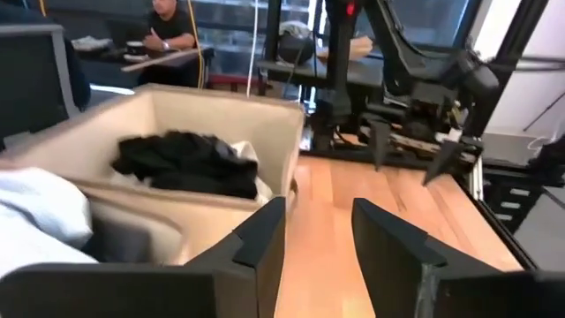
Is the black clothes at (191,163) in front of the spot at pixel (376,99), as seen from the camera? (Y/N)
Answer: Y
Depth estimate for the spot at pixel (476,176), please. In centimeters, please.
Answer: around 67.0 centimeters
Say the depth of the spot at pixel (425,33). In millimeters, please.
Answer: around 2435 millimeters
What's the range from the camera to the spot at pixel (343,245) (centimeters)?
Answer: around 49.1 centimeters
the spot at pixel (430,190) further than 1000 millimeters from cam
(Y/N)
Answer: N
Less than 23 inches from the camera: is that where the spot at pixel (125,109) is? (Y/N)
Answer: Y
